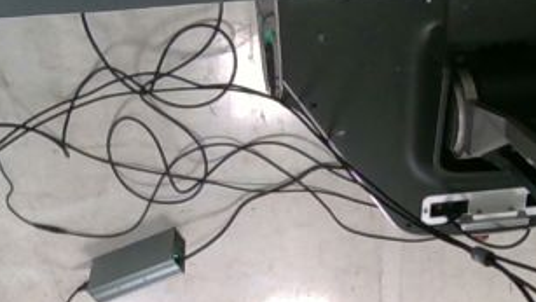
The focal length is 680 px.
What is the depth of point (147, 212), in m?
1.414
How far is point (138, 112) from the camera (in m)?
1.253
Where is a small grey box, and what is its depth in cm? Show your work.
Location: (142, 264)
Endpoints: (88, 284), (184, 247)
Size in the image = √((184 - 88)² + (284 - 247)²) = 103 px
Actual size ≈ 21.8 cm
Distance = focal length × actual size / size in the image = 680 × 21.8 / 103 = 143.9 cm
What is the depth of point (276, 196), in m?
1.414
